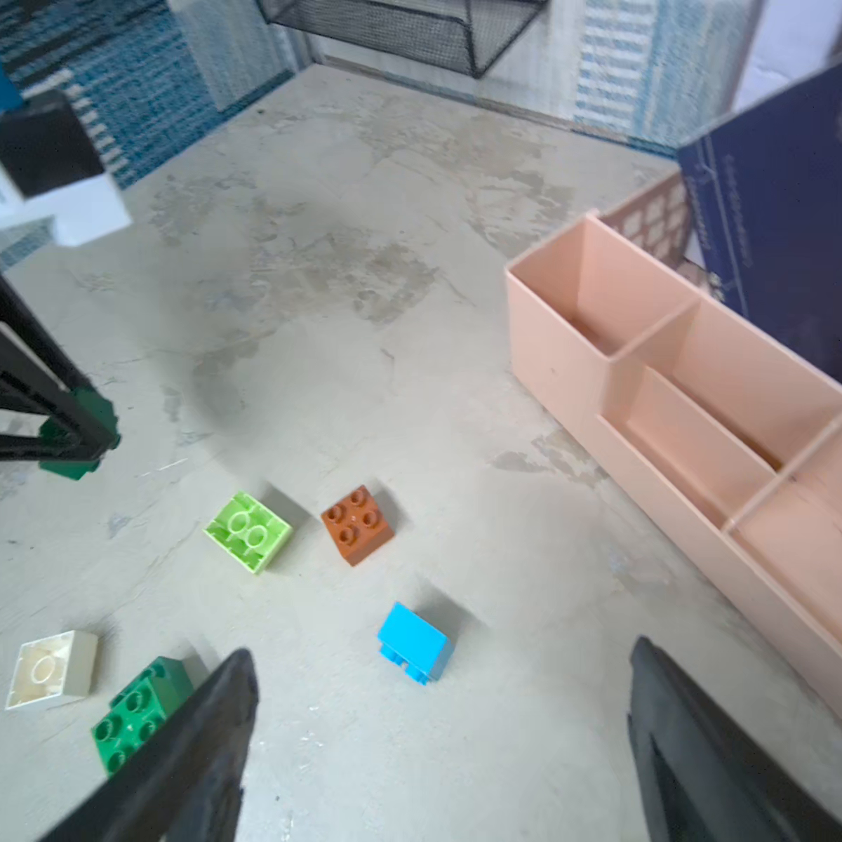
To be level with the dark green lego brick at (158,691), the gripper must still advance 90 millimeters.
The dark green lego brick at (158,691) is positioned to the gripper's left.
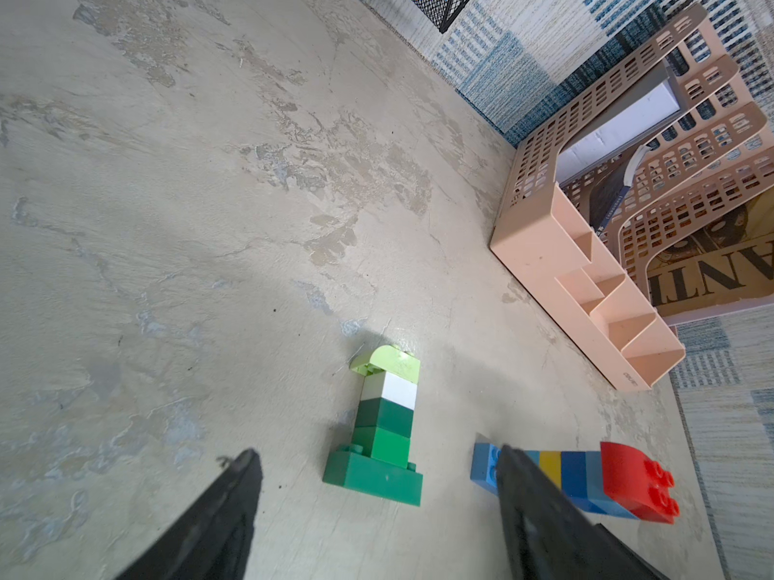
To be level with the striped lego tower at (370,468), the gripper must still advance 74 millimeters.
The striped lego tower at (370,468) is positioned to the gripper's left.
